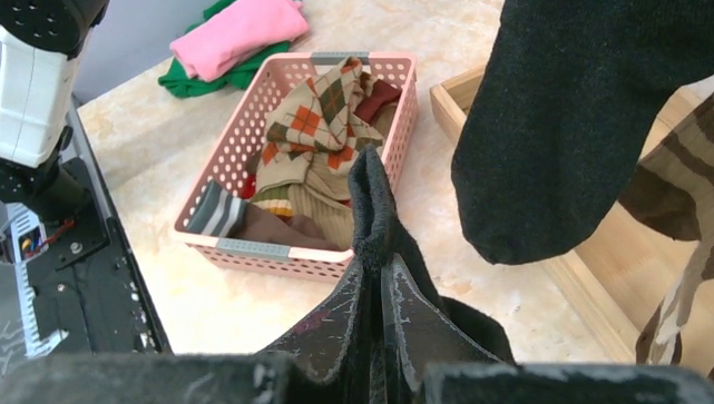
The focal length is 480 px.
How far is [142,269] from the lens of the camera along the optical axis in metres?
0.597

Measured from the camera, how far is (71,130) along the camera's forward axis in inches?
29.68

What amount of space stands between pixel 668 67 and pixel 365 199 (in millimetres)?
119

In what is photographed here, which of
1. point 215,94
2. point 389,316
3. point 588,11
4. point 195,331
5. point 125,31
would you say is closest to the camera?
point 389,316

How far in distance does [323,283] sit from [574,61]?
14.81 inches

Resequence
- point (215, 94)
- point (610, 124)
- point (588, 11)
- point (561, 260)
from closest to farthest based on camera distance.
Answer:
point (588, 11) < point (610, 124) < point (561, 260) < point (215, 94)

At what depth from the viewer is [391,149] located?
0.528 meters

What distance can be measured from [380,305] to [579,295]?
367mm

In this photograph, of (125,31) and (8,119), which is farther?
(125,31)

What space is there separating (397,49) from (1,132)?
50.9cm

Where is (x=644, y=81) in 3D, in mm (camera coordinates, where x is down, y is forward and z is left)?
(-45, 172, -108)

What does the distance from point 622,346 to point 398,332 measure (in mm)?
367

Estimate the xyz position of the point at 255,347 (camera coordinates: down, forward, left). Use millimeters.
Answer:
(148, 498, 102)

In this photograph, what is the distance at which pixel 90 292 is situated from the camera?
1.935 feet

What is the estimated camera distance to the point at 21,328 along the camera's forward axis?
579 millimetres

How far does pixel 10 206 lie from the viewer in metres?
0.721

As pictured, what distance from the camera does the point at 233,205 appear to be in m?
0.560

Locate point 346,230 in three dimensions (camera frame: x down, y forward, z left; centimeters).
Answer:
(3.1, 52.1, 1.0)

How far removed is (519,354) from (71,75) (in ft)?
1.660

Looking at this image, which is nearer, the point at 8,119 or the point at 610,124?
the point at 610,124

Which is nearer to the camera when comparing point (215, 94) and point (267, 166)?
point (267, 166)

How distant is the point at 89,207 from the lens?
676 millimetres

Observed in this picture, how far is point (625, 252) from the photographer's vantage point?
0.454 m
